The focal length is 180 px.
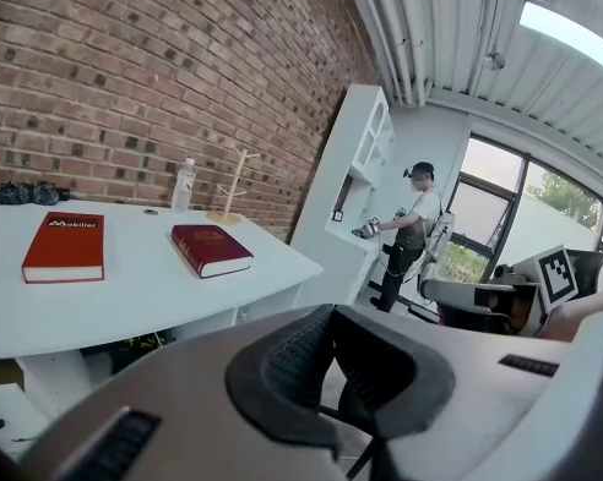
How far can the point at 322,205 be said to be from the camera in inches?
51.79

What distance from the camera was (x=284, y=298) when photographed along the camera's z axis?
759mm

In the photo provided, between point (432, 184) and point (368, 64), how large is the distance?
4.285ft

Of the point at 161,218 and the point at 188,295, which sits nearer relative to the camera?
the point at 188,295

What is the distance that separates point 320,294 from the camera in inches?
55.45

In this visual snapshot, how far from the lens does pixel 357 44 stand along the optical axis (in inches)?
38.51

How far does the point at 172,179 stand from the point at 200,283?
0.55 m

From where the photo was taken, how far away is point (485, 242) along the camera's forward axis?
1.77 m

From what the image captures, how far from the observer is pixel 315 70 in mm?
899

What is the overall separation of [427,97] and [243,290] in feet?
9.06

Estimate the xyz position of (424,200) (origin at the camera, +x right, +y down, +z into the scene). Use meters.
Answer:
(1.062, -0.334, 1.359)

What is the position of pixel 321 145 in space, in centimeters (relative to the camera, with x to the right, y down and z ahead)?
(14.4, -75.0, 133.0)

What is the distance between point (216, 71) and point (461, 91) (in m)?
2.71

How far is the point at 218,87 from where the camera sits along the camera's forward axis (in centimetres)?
62.5

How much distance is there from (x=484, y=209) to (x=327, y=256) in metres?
2.30

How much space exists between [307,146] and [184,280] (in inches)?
45.75

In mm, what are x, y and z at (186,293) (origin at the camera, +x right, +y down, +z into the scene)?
(-248, 117, 380)

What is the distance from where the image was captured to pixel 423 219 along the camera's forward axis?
1384 mm

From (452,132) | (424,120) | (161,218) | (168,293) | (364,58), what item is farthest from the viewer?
(424,120)

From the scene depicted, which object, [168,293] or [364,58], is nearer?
[168,293]

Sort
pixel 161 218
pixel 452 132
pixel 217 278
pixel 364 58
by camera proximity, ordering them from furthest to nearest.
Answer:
1. pixel 452 132
2. pixel 364 58
3. pixel 161 218
4. pixel 217 278

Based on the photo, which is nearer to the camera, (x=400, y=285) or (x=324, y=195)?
(x=324, y=195)

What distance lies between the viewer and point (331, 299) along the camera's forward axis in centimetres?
136.6
